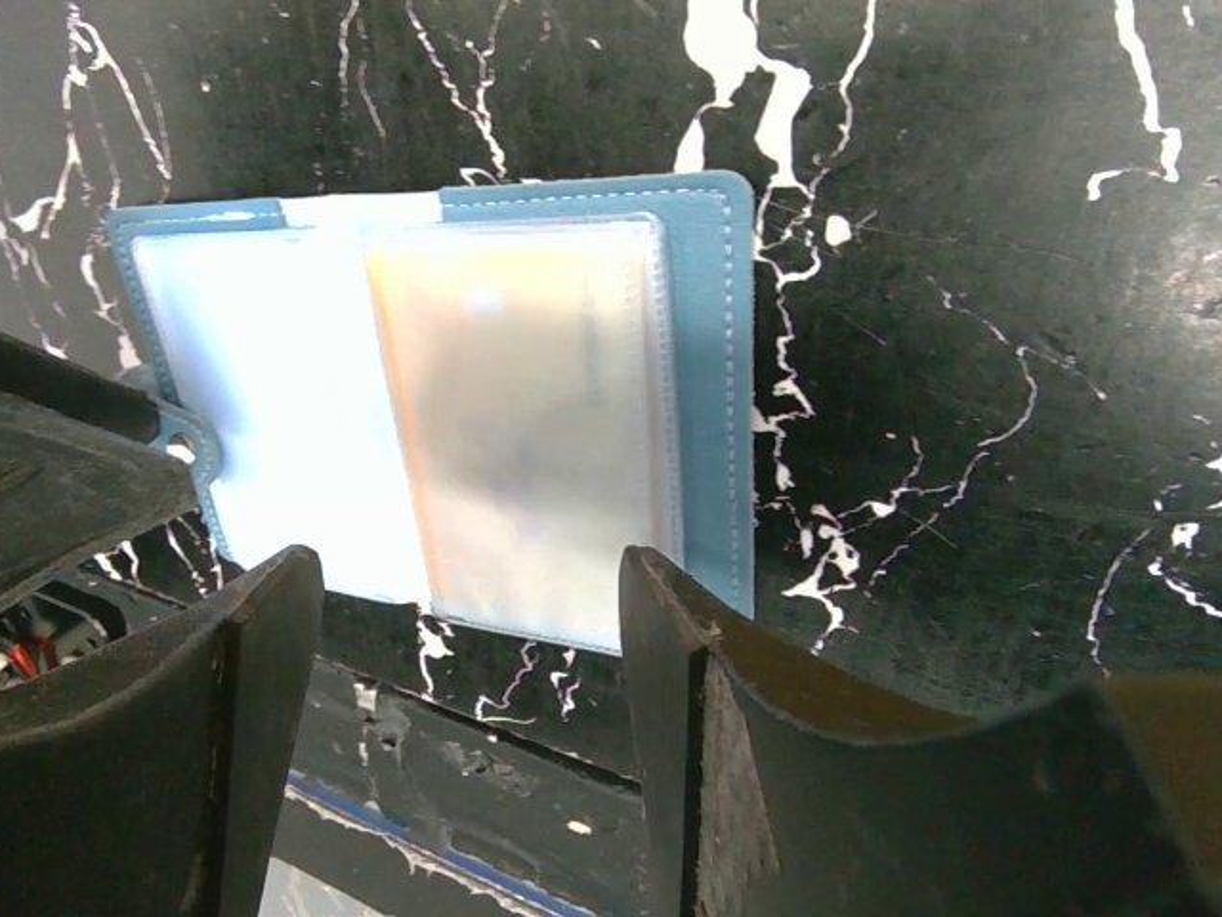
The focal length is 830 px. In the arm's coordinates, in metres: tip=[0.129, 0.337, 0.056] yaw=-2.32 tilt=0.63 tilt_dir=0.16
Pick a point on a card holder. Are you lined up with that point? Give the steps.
Card holder: pixel (457, 358)
Spot straight below the gripper: (556, 475)
Error right in the image ≈ -0.024 m
Error up in the image ≈ 0.023 m
Image right, in the arm's axes = (cos(yaw), sin(yaw)) = (cos(-2.32), sin(-2.32)) = (-0.681, -0.732)
Image up, in the arm's axes = (-sin(yaw), cos(yaw)) = (0.732, -0.681)
Move = error right · image right + error up · image up = -0.024 · (-0.681, -0.732) + 0.023 · (0.732, -0.681) = (0.033, 0.002) m
Goal = tip + move = (0.129, 0.337) + (0.033, 0.002) = (0.162, 0.339) m
Distance to move = √(0.033² + 0.002²) = 0.033 m
Lined up (within 0.02 m)? 0.033 ≥ 0.02, so no
